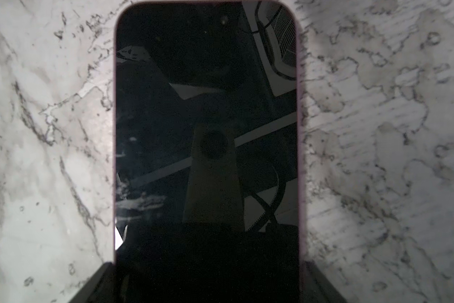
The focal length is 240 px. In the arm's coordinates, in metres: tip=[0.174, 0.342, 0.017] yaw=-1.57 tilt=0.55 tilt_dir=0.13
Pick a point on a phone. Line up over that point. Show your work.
Phone: pixel (197, 201)
Going straight down, the gripper lands at: (207, 278)
Error right in the picture ~ -0.003 m
Error up in the picture ~ 0.028 m
Picture right, in the arm's axes = (cos(yaw), sin(yaw)) = (cos(-1.57), sin(-1.57)) = (0.001, -1.000)
Picture up, in the arm's axes = (-sin(yaw), cos(yaw)) = (1.000, 0.001)
Move = error right * picture right + error up * picture up = -0.003 * (0.001, -1.000) + 0.028 * (1.000, 0.001) = (0.028, 0.003) m
Target = tip + move = (0.174, 0.342) + (0.028, 0.003) = (0.202, 0.345) m
Length of the move = sqrt(0.028**2 + 0.003**2) = 0.028 m
Lined up to begin with (within 0.02 m)? 0.028 >= 0.02, so no
